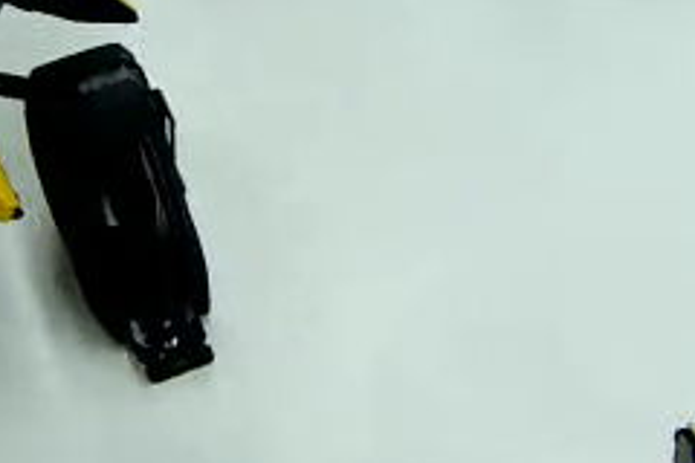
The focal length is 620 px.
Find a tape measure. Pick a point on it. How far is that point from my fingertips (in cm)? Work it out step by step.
Where the fingertips would meet: pixel (304, 431), depth ≈ 12.5 cm
Tape measure: pixel (114, 198), depth ≈ 18.1 cm
Forward = object depth − fingertip depth = 18.1 − 12.5 = 5.6 cm
Right of the fingertips ≈ -5.6 cm
Down from the fingertips ≈ -4.8 cm
Distance = √(forward² + right² + down²) = √(5.6² + (-5.6)² + (-4.8)²) = 9.3 cm
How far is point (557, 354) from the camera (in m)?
0.185
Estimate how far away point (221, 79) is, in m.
0.335
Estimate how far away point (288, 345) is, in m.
0.200
